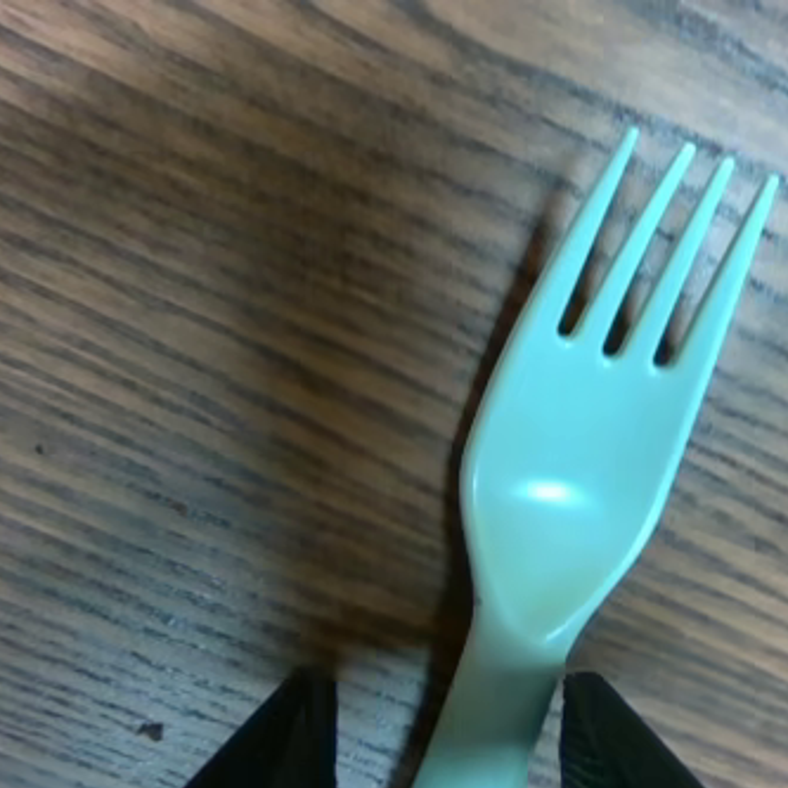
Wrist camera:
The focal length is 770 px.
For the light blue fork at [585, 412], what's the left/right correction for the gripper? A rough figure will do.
Right: 17 millimetres
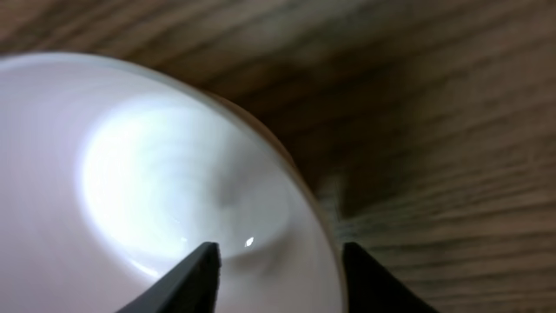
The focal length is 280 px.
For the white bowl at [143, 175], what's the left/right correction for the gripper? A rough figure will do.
Left: 58 millimetres
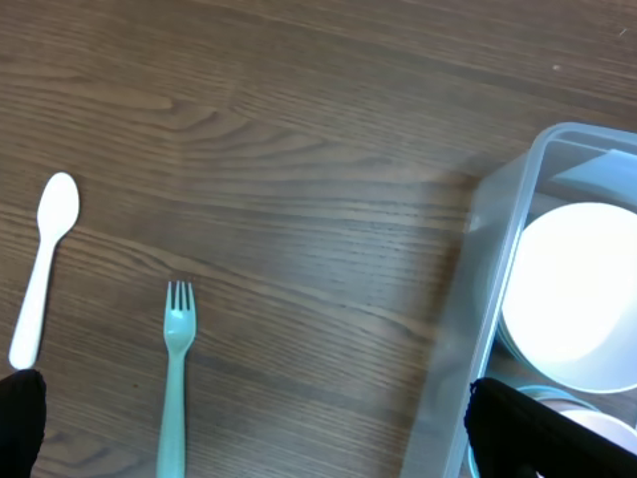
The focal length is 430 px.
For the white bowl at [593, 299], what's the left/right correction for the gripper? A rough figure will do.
Right: 240 millimetres
